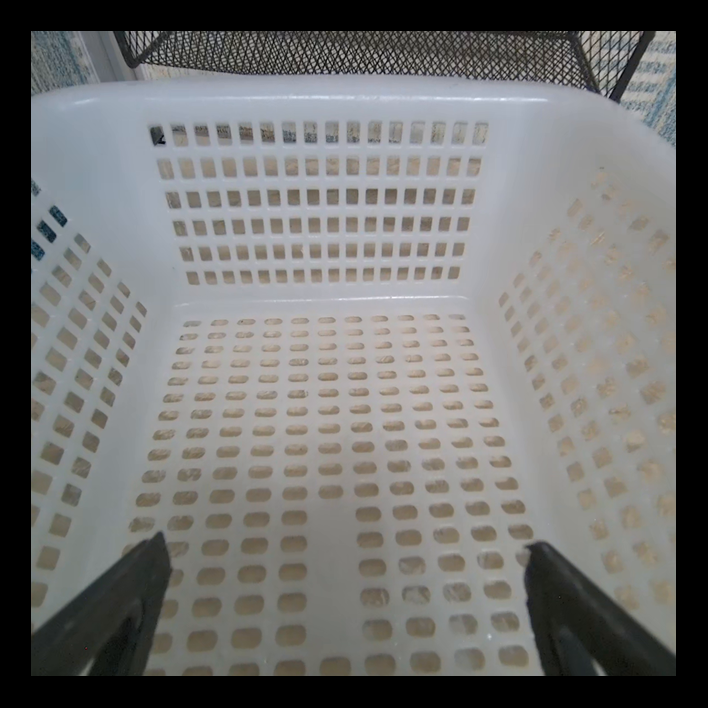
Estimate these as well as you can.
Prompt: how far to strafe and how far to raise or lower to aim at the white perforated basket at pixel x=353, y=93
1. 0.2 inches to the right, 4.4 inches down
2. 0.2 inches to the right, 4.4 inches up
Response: 2

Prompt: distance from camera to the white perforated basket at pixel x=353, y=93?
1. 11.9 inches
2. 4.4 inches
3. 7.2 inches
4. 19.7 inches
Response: 3

